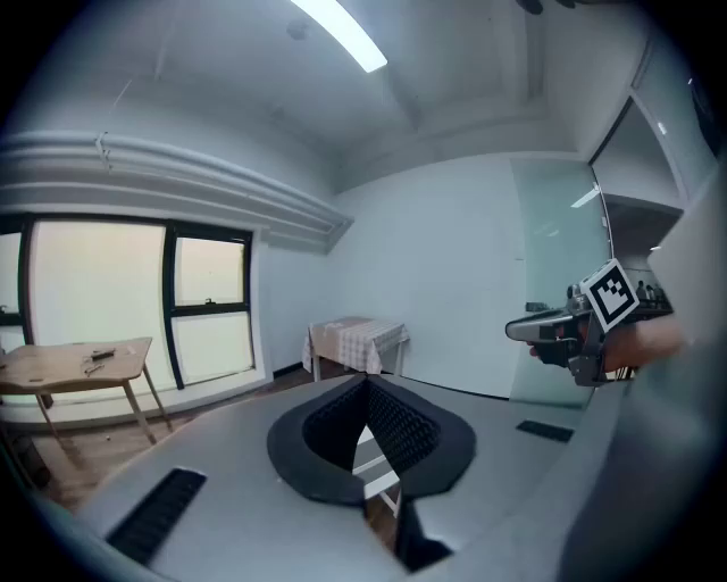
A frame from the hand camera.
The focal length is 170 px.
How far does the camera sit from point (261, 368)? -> around 1.74 m
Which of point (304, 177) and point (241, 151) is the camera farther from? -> point (304, 177)
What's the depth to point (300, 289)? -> around 2.17 m
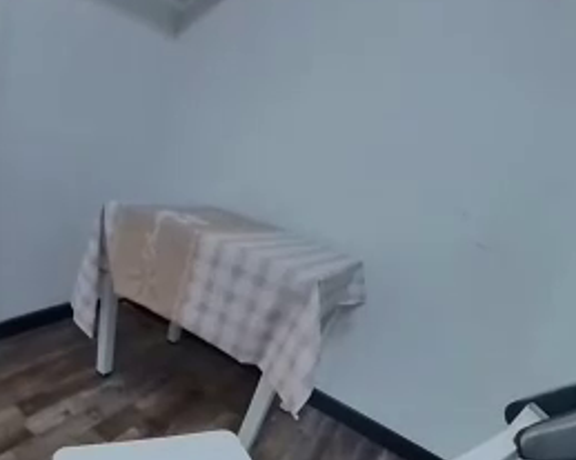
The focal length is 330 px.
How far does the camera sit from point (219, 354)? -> around 1.71 m
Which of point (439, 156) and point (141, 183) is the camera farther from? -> point (141, 183)
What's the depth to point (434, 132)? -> around 1.39 m
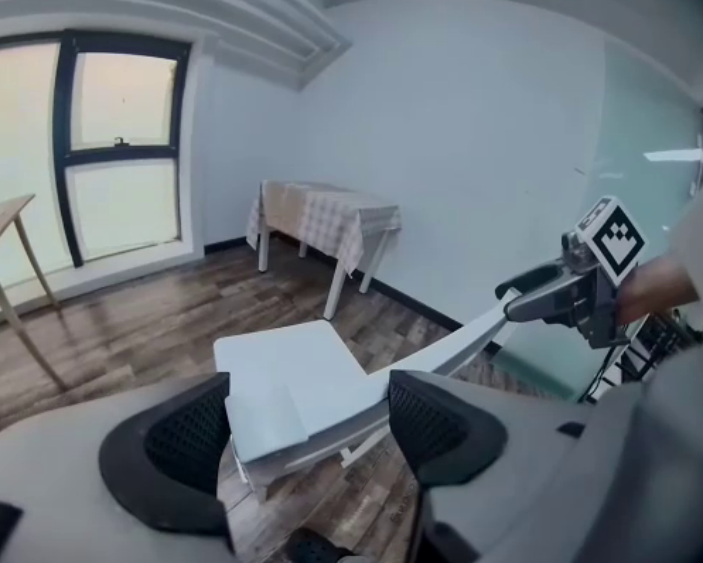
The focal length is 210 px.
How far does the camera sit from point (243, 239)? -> around 1.94 m
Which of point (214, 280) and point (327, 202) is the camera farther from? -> point (214, 280)
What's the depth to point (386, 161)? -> around 1.52 m
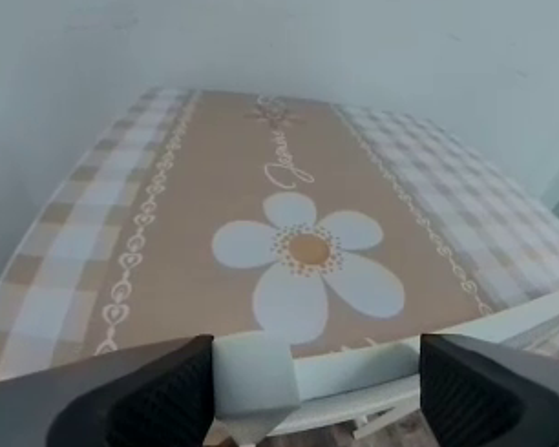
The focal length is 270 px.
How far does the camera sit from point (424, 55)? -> around 0.64 m
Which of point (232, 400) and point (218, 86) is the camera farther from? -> point (218, 86)
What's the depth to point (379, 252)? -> around 0.26 m
